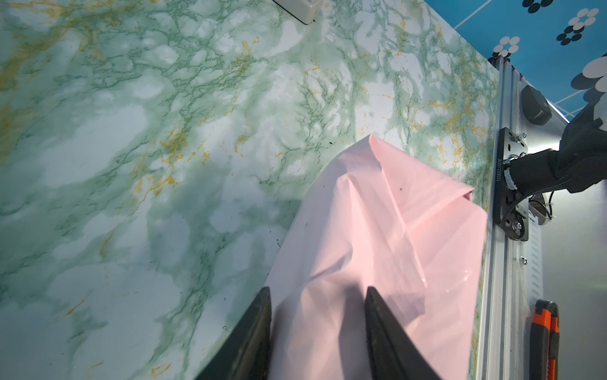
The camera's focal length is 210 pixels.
Question: Quick one: the spot at pixel (x=84, y=74) or the spot at pixel (x=252, y=59), which is farther out from the camera? Format: JSON
Answer: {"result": "spot at pixel (x=252, y=59)"}

Question: Estimate the distance from the camera to the spot at pixel (x=278, y=353). Give it in m. Format: JSON
Answer: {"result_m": 0.081}

Question: What distance is the spot at pixel (x=320, y=65) from the camera at? Give it in m. Format: JSON
Answer: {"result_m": 0.296}

Question: Is it more than 0.13 m from the camera to the spot at pixel (x=388, y=317)? Format: JSON
Answer: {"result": false}

Question: Depth of the spot at pixel (x=78, y=299) from the viewer? Give it in m. Format: JSON
Answer: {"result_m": 0.153}

